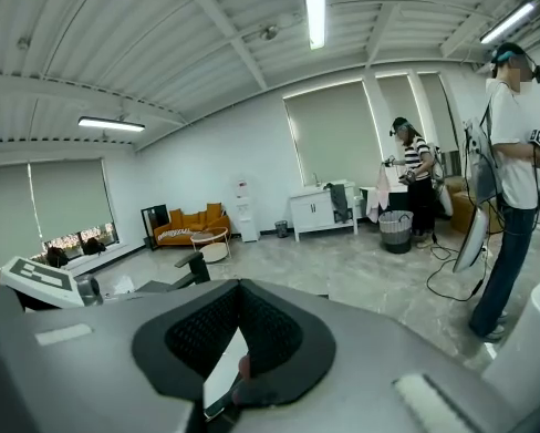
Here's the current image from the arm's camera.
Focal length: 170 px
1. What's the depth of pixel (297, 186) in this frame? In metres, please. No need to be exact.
That's 2.9 m.
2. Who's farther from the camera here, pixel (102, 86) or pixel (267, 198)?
The more distant is pixel (267, 198).
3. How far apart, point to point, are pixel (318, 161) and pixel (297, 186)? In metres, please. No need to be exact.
About 0.6 m.
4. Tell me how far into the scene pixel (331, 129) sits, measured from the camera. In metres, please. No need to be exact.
Maybe 2.6 m.
